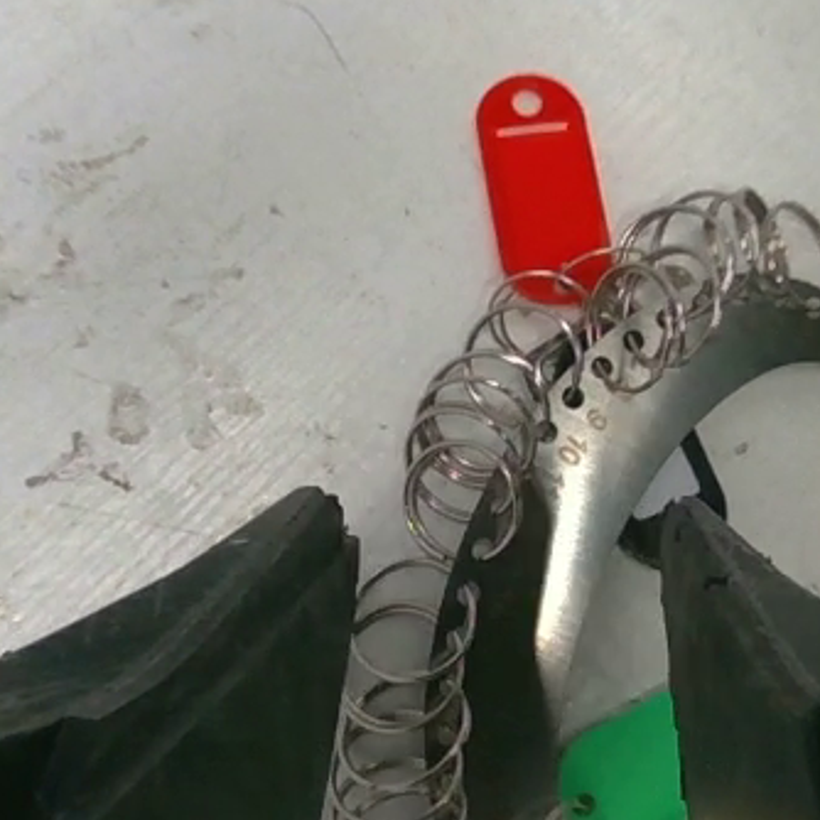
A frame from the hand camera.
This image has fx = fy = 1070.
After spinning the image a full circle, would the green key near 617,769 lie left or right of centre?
Right.
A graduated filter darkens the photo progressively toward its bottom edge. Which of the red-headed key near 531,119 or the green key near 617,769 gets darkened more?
The green key.
